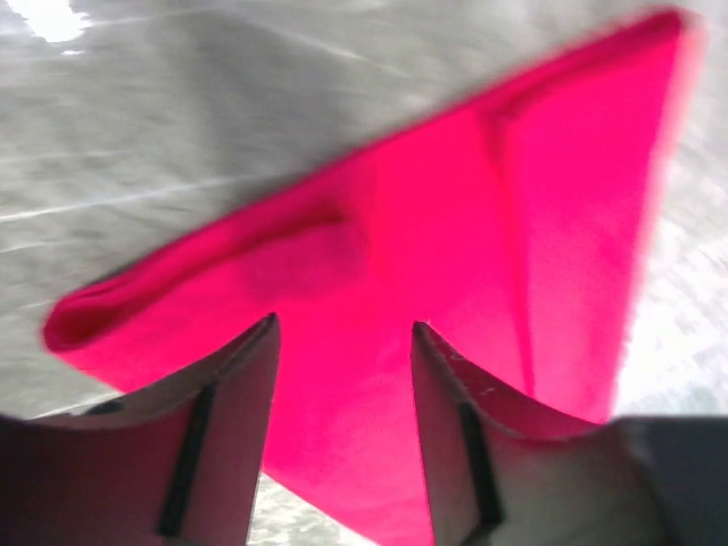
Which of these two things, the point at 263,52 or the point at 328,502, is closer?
the point at 263,52

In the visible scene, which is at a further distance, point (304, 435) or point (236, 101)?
point (304, 435)

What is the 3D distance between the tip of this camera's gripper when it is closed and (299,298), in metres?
0.052

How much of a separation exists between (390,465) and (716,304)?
0.907 feet

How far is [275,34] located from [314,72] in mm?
15

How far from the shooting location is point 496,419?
70mm

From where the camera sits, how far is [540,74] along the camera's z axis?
0.156 m

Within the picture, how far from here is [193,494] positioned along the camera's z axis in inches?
3.07

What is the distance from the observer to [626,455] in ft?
0.112

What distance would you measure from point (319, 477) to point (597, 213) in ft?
0.835

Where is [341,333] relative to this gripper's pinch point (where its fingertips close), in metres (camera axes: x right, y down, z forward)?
(-0.004, 0.011, 0.072)

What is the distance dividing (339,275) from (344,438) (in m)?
0.150

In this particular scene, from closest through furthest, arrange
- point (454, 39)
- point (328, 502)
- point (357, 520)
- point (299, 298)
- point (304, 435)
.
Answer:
point (454, 39), point (299, 298), point (304, 435), point (328, 502), point (357, 520)

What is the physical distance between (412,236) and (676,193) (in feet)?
0.486

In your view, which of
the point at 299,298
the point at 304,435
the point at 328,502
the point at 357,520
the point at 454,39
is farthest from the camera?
the point at 357,520

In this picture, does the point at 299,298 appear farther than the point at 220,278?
Yes

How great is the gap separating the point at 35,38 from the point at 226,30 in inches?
1.83

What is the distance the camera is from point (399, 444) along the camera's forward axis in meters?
0.328

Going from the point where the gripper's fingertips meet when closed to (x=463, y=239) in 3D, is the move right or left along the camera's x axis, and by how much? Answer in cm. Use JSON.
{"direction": "right", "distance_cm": 5.1}

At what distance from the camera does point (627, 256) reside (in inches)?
9.69

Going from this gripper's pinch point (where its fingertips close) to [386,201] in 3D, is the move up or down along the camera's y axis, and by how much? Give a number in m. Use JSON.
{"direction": "up", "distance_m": 0.046}

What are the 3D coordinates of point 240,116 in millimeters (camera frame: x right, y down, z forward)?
(-38, -50, 138)

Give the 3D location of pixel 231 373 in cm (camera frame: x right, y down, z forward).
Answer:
(-2.9, 2.1, 9.8)

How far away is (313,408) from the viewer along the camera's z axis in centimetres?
26.0

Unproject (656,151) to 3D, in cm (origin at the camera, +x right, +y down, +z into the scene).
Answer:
(13.3, -5.6, 19.9)

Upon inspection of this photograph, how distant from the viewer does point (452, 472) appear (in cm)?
8.2

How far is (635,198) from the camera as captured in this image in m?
0.215
